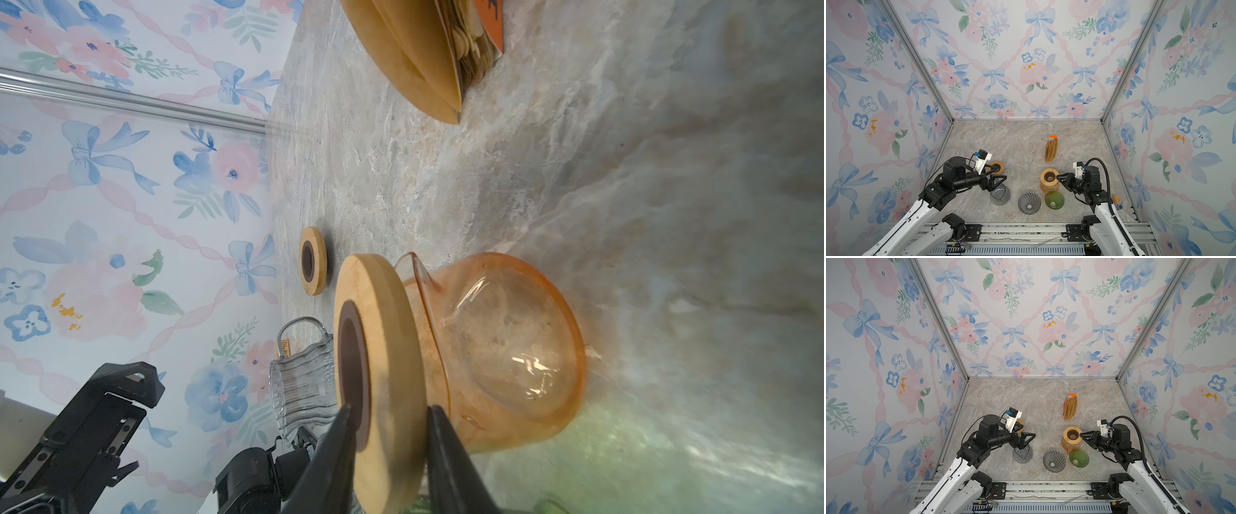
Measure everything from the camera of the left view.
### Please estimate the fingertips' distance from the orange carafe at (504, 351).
12.1 cm

